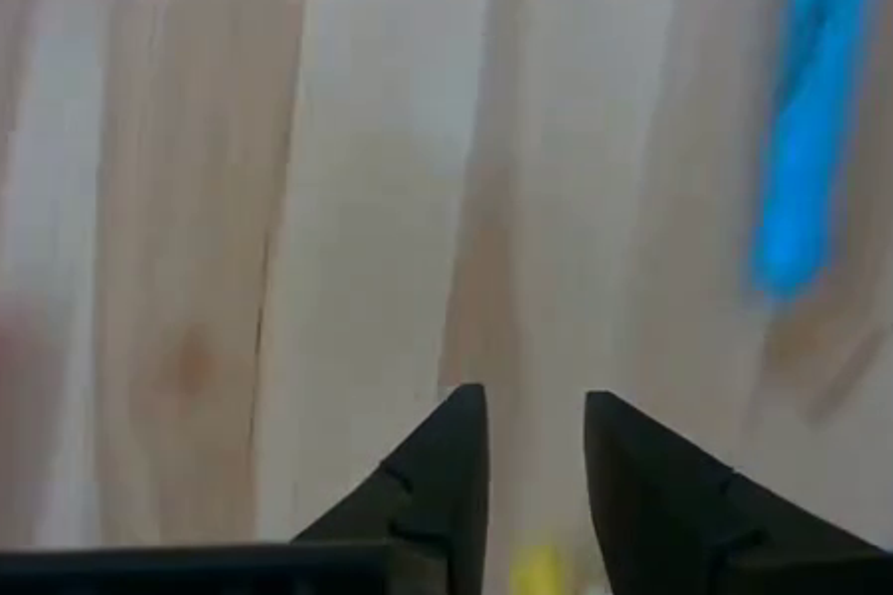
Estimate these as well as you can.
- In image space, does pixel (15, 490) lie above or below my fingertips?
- Below.
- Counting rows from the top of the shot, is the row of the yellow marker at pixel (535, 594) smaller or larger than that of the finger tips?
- Larger.
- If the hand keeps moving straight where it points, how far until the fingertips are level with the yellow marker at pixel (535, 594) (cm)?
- About 5.1cm.
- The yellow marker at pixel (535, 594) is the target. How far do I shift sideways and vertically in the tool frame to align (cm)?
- 0.5cm to the right / 8.8cm down.
